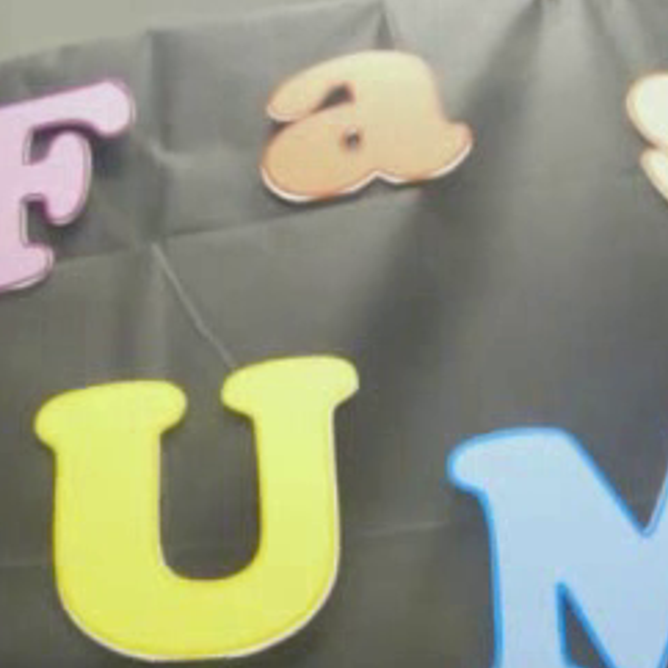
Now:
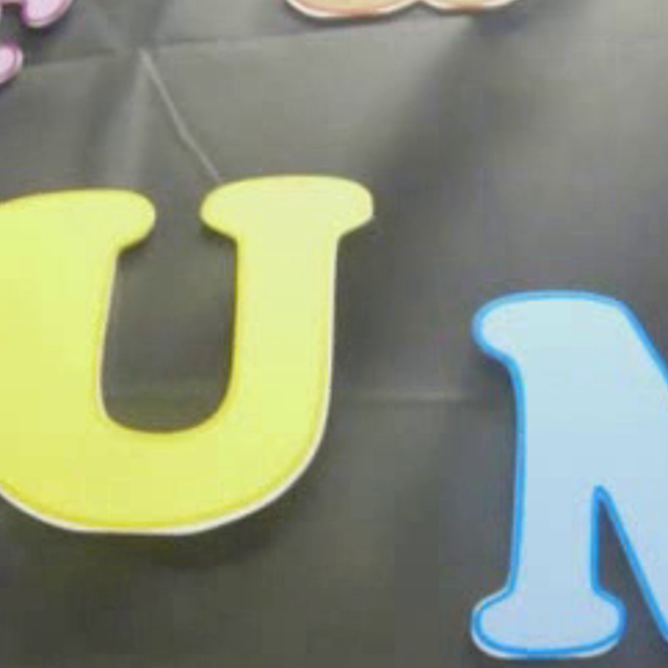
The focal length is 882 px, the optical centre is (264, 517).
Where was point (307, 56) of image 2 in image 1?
[290, 237]
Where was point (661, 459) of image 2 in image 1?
[609, 554]
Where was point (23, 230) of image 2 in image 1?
[80, 420]
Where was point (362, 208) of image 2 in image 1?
[350, 381]
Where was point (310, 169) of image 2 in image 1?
[305, 349]
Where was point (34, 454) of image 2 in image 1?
[113, 604]
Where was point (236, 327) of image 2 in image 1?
[260, 490]
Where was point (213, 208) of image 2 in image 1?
[231, 391]
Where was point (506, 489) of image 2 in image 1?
[487, 594]
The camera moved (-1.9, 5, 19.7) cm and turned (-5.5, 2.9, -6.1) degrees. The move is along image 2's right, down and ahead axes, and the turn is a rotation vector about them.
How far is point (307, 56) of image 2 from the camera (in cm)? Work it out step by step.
Match in image 1: (290, 237)
Lens distortion: too large to triangulate
Depth ≈ 75.4 cm
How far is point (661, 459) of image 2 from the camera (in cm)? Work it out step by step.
Match in image 1: (609, 554)
Lens distortion: too large to triangulate
Depth ≈ 66.3 cm
